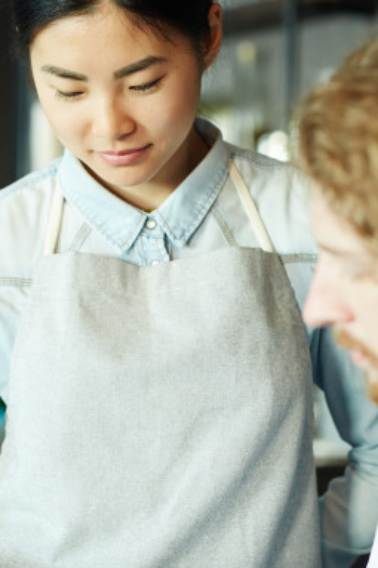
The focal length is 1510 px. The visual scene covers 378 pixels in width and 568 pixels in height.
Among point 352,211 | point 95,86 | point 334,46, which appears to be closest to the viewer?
point 352,211

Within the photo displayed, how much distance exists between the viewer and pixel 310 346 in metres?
1.65

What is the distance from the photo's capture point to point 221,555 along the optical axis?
1525mm

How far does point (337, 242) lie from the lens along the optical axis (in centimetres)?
109

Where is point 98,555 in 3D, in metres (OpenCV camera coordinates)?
(-0.09, 0.27, 1.52)

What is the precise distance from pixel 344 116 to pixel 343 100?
0.01 meters

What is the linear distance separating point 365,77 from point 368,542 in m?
0.78

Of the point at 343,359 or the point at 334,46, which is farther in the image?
the point at 334,46

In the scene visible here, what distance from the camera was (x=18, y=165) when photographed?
5.44 meters

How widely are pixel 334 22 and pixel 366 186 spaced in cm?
338

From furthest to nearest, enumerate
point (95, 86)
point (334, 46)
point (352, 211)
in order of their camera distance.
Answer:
point (334, 46)
point (95, 86)
point (352, 211)

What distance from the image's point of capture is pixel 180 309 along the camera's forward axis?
1560mm

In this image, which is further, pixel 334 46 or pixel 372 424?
pixel 334 46

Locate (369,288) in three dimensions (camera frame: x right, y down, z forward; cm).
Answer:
(13, 0, 108)

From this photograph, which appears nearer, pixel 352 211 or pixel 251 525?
pixel 352 211

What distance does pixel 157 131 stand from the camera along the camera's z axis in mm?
1542

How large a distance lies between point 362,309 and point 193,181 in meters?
0.55

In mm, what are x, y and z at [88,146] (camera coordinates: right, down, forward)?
(-102, -139, 1550)

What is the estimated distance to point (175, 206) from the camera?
161cm

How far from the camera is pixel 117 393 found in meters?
1.53

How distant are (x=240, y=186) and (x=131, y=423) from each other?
0.30 m

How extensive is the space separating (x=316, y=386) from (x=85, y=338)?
33cm

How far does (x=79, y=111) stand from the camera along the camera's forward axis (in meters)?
1.53
